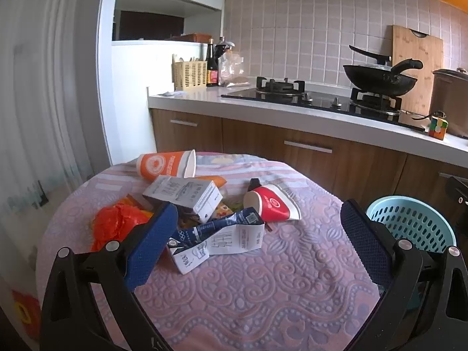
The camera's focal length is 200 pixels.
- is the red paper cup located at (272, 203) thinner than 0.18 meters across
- yes
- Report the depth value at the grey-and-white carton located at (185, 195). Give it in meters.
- It's roughly 0.269 meters from the lens.
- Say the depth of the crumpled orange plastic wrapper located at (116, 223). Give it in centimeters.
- About 19.2 centimeters from the camera.
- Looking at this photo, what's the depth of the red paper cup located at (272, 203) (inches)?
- About 12.3 inches.
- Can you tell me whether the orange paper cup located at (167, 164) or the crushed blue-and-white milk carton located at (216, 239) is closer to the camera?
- It looks like the crushed blue-and-white milk carton is nearer.
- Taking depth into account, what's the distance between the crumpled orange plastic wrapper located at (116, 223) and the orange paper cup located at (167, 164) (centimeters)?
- My estimate is 18.2 centimeters.
